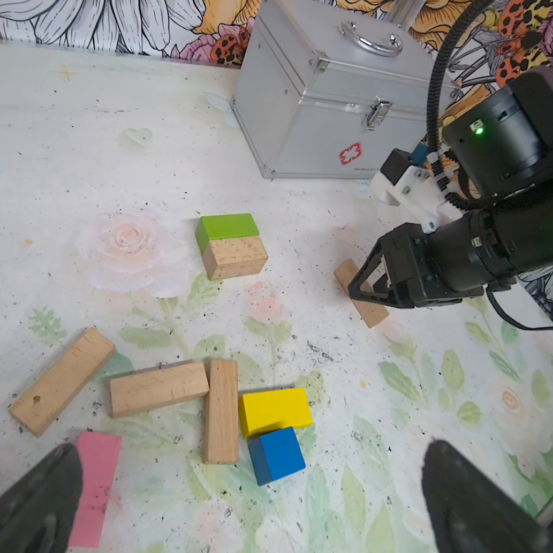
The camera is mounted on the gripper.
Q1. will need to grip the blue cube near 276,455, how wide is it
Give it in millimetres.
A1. 38 millimetres

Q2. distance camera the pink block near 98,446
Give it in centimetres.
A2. 24.9 centimetres

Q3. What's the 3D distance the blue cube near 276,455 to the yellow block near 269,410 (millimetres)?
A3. 38 millimetres

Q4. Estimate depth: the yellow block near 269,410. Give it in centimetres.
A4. 30.4 centimetres

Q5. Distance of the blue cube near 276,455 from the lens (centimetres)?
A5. 27.2 centimetres

